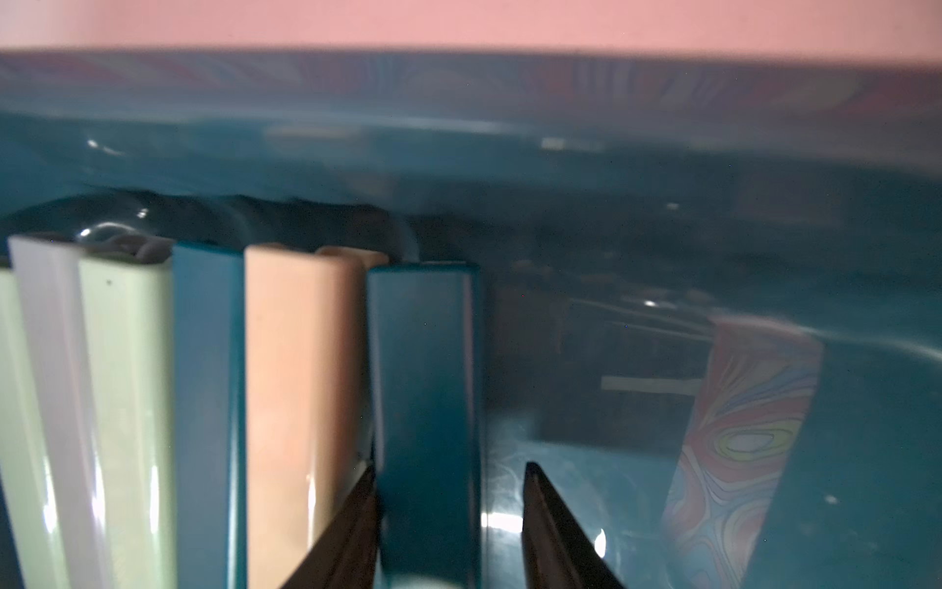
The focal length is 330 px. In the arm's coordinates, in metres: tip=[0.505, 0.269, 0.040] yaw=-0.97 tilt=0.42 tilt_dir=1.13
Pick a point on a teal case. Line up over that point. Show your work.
Teal case: pixel (426, 397)
Spot straight below the gripper: (459, 482)
Error right in the picture ≈ -0.007 m
Error up in the picture ≈ 0.028 m
Picture right, in the arm's axes = (cos(yaw), sin(yaw)) = (cos(-0.97), sin(-0.97)) = (0.565, -0.825)
Picture up, in the arm's axes = (-sin(yaw), cos(yaw)) = (0.825, 0.565)
Move = error right × picture right + error up × picture up = -0.007 × (0.565, -0.825) + 0.028 × (0.825, 0.565) = (0.019, 0.022) m
New position = tip + move = (0.505, 0.269) + (0.019, 0.022) = (0.524, 0.291) m
Distance to move = √(0.019² + 0.022²) = 0.029 m
Lined up to begin with (within 0.02 m)? 0.029 ≥ 0.02, so no
